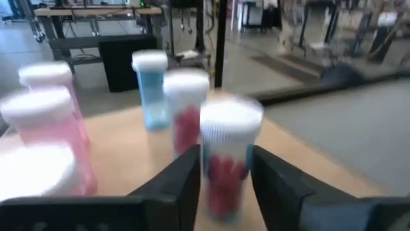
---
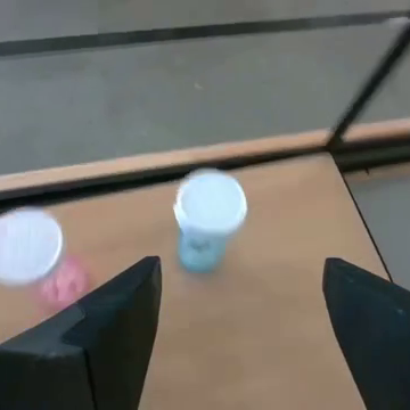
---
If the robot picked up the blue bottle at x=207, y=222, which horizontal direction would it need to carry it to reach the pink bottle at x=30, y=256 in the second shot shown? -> left
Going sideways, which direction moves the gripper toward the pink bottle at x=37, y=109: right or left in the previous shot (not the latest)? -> left
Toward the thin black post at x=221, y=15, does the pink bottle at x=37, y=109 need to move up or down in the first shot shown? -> up
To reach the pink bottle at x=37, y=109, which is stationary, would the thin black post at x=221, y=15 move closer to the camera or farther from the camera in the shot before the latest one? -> closer
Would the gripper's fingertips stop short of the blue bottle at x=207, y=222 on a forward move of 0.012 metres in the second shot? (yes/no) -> yes
